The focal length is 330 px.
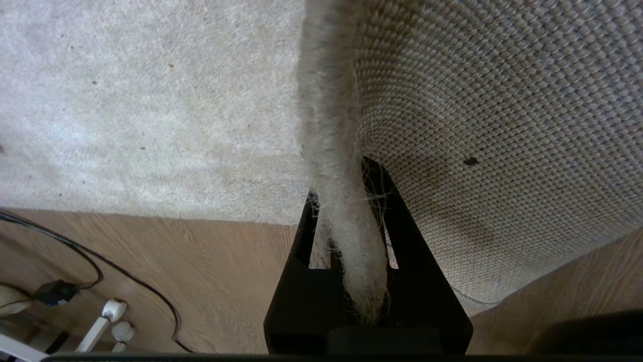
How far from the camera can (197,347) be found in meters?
0.864

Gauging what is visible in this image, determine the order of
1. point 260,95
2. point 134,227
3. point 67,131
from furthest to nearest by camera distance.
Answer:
point 134,227, point 67,131, point 260,95

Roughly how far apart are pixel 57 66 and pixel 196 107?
0.145 meters

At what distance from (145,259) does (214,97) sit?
0.399 metres

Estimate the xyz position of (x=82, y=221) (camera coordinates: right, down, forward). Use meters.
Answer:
(-0.391, 0.060, 0.535)

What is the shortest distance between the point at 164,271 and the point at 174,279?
1.01 inches

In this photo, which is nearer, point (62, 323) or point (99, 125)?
point (99, 125)

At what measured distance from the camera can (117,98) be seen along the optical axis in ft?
1.094

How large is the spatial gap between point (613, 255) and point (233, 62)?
1.356 feet

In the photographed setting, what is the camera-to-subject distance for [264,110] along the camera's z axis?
0.994 feet

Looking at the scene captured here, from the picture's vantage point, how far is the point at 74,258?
0.646 metres

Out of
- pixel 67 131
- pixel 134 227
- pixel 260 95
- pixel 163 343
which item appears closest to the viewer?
pixel 260 95

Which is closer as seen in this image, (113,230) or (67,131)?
(67,131)

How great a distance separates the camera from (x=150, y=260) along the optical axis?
0.571 meters

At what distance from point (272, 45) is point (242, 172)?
0.496 ft

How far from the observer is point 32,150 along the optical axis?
0.429 meters

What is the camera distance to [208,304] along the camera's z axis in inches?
25.50

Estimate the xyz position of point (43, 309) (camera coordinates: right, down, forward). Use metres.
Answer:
(-0.755, 0.339, 0.889)

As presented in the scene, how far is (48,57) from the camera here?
1.042 feet

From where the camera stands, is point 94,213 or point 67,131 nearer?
point 67,131

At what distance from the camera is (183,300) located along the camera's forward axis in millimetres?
660

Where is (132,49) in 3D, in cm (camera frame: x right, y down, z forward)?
(-16.8, -12.0, 29.1)

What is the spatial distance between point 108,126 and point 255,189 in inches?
6.95
